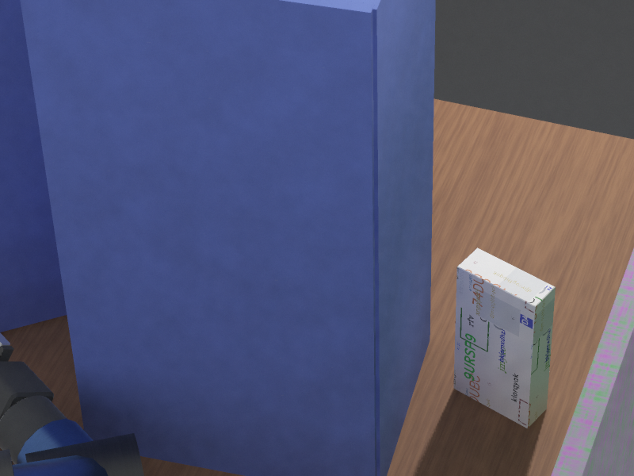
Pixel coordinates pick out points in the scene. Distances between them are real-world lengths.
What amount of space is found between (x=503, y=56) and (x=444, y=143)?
1263 mm

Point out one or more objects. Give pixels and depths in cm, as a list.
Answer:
- box (503, 337): 211.0 cm

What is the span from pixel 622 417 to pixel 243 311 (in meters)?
0.49

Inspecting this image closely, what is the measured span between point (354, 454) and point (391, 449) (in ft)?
0.24

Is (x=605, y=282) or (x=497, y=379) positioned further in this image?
(x=605, y=282)

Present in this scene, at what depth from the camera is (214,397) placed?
2.06m

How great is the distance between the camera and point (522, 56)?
3.74 metres

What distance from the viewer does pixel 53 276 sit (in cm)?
226.5

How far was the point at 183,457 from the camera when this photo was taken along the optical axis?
7.018ft

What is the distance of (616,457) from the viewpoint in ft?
5.25

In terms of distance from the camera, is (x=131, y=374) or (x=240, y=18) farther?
(x=131, y=374)

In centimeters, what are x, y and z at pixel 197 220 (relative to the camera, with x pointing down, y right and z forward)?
(-1.6, -10.9, 190.5)

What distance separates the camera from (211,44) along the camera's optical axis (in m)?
1.76

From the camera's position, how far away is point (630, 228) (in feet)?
7.85

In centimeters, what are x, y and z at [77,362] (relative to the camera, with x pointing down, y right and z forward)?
(12.4, -23.9, 208.3)

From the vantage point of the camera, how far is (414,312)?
2133 millimetres

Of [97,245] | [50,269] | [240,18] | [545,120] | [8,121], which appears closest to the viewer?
[240,18]

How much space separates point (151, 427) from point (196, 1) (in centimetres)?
55.1
